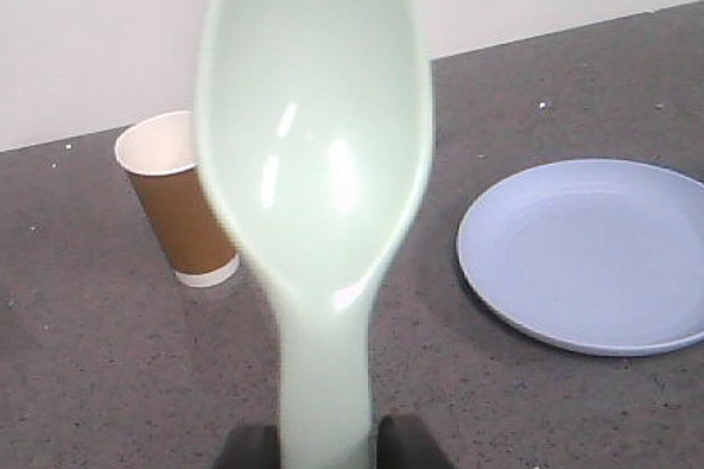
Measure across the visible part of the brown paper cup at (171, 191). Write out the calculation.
Actual size ≈ 14.3 cm
Endpoints: (148, 121), (203, 285)
Size in the image = √((203 − 148)² + (285 − 121)²) = 173 px
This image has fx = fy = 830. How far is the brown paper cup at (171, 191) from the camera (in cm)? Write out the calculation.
Depth = focal length × actual size / size in the image = 830 × 14.3 / 173 = 68.6 cm
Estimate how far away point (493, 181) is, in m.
0.768
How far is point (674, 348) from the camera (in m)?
0.567
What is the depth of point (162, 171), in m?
0.678
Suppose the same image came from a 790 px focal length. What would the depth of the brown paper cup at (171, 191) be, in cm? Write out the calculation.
Depth = focal length × actual size / size in the image = 790 × 14.3 / 173 = 65.3 cm
